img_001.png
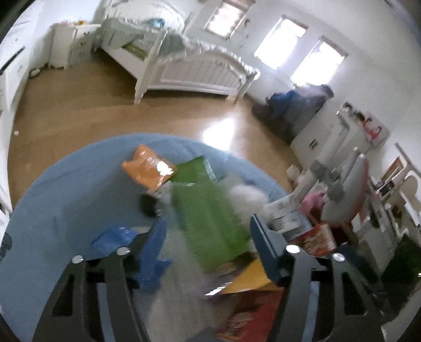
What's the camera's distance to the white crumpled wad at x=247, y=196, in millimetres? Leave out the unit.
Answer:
203
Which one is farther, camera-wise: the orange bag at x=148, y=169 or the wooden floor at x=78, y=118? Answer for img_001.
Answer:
wooden floor
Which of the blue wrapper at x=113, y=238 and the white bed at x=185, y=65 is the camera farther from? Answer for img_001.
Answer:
white bed
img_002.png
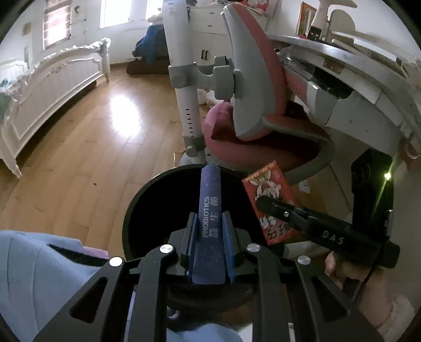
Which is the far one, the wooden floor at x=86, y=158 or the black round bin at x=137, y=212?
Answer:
wooden floor
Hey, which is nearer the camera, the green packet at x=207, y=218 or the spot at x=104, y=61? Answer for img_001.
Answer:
green packet at x=207, y=218
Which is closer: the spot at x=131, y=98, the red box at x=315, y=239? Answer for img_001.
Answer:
red box at x=315, y=239
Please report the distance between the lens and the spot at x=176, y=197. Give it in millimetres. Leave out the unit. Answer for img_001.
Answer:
204
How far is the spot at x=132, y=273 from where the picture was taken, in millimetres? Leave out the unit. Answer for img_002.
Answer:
62
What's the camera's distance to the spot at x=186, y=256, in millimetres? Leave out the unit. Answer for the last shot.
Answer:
76
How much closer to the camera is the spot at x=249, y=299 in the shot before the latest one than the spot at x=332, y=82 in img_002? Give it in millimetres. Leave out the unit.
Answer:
41
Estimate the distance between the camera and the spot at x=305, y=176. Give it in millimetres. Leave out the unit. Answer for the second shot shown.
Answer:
420
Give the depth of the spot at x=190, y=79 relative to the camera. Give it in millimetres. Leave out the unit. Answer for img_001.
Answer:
1548
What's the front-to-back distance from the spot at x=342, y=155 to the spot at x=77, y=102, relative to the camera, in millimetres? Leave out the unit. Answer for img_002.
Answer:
811
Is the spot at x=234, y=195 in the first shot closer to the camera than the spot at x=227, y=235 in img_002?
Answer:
no
